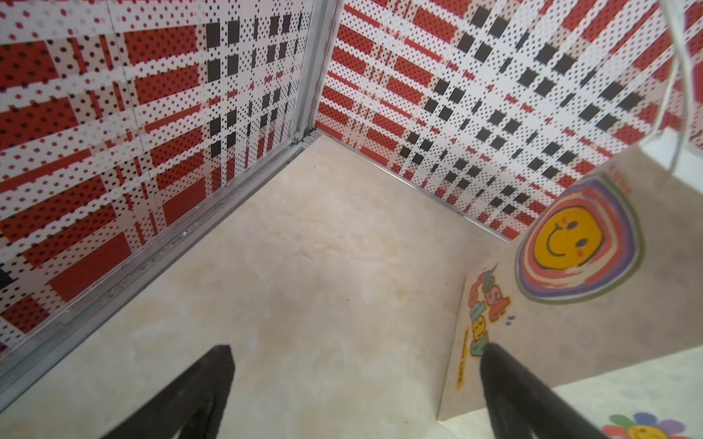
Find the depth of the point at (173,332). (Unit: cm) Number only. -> 23.9
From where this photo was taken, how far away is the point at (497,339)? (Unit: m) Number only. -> 0.239
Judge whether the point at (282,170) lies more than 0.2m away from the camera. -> Yes.
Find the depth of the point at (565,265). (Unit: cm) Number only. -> 20.4
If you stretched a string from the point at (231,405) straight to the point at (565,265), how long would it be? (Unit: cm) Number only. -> 29.9
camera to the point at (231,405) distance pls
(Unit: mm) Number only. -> 221
